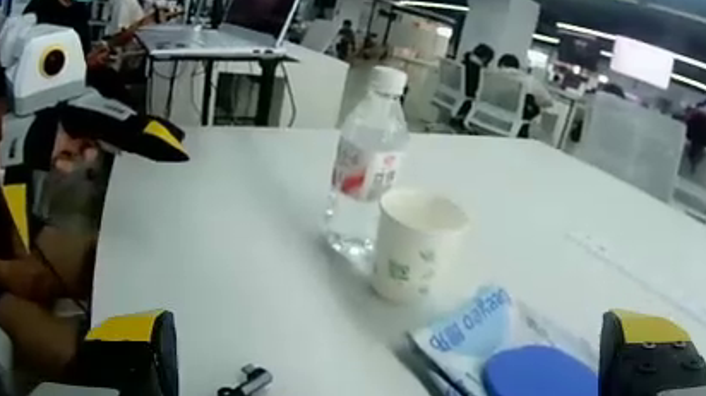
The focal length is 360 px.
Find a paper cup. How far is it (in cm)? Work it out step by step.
Pixel: (422, 225)
Endpoints: (376, 242), (457, 252)
Apparent size = √((457 - 376)² + (252 - 242)²) = 82 px
Actual size ≈ 6.5 cm
Distance = focal length · actual size / apparent size = 360 · 6.5 / 82 = 28.5 cm
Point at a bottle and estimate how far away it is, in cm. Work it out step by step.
Pixel: (372, 144)
Endpoints: (344, 255), (391, 67)
Apparent size = √((391 - 344)² + (255 - 67)²) = 194 px
Actual size ≈ 18.1 cm
Distance = focal length · actual size / apparent size = 360 · 18.1 / 194 = 33.6 cm
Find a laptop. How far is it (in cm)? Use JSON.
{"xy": [257, 19], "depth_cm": 70.4}
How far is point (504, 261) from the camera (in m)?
0.390
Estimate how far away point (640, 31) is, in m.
3.908
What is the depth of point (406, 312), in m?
0.283
